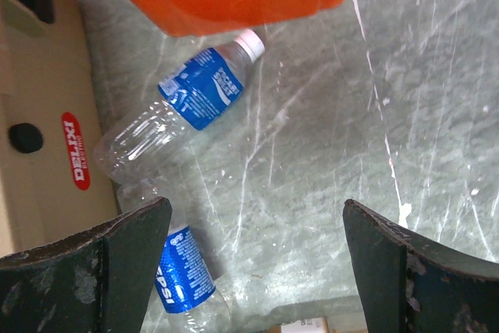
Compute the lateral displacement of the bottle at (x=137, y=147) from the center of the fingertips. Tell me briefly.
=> Estimate: 12.9 centimetres left.
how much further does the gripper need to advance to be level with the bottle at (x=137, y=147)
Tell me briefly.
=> Close to 12.8 centimetres.
